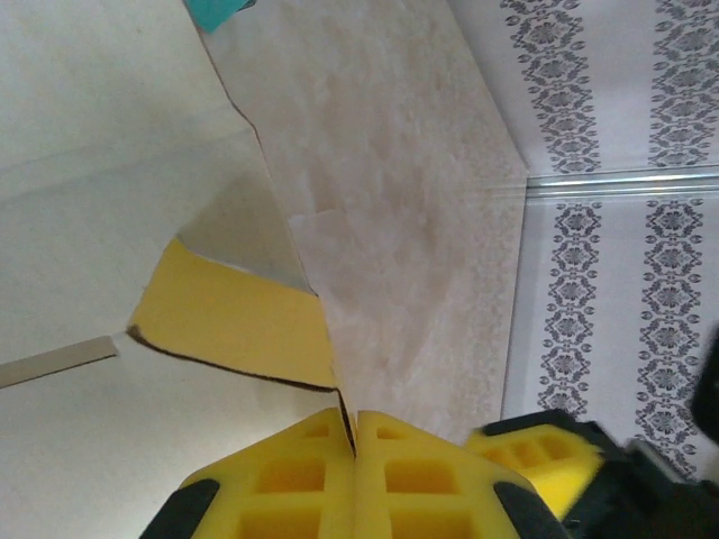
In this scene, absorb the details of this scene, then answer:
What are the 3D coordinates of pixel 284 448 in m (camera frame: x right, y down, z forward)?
(-0.011, 0.029, 0.074)

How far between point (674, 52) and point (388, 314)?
42.7cm

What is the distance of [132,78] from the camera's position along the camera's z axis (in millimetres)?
168

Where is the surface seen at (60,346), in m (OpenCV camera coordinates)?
(-0.101, 0.025, 0.151)

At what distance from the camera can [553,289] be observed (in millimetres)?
732

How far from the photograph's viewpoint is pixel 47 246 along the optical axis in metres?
0.147

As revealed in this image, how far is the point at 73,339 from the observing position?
15.4 centimetres

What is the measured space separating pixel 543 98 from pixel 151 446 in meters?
0.588

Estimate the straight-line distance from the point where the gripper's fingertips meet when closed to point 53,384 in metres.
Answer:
0.117

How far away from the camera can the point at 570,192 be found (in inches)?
29.52

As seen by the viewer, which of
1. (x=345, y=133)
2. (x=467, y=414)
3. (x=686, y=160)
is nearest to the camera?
(x=345, y=133)

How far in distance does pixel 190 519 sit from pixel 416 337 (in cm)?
34.8

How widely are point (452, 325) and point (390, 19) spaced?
0.291m

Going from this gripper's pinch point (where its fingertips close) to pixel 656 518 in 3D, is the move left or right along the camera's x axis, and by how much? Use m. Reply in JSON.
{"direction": "right", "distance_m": 0.099}

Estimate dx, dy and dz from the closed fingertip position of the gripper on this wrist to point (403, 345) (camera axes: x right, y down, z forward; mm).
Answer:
(43, 27, 281)

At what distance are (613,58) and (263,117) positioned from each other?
1.486ft

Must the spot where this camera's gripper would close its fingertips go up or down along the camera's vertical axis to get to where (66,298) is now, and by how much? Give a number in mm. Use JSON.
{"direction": "up", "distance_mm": 26}

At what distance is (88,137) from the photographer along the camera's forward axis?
0.512 ft

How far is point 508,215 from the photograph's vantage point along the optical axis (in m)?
0.634

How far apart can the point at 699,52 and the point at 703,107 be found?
0.336 ft

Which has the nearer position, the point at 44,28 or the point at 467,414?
the point at 44,28

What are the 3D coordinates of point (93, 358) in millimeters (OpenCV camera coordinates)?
(-94, 31, 160)

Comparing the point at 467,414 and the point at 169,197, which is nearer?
the point at 169,197

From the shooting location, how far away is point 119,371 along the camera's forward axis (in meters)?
0.167

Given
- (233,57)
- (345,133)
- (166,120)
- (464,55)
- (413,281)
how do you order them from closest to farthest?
(166,120) → (233,57) → (345,133) → (413,281) → (464,55)

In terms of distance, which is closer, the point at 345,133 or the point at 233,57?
the point at 233,57

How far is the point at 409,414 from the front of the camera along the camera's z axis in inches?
15.33
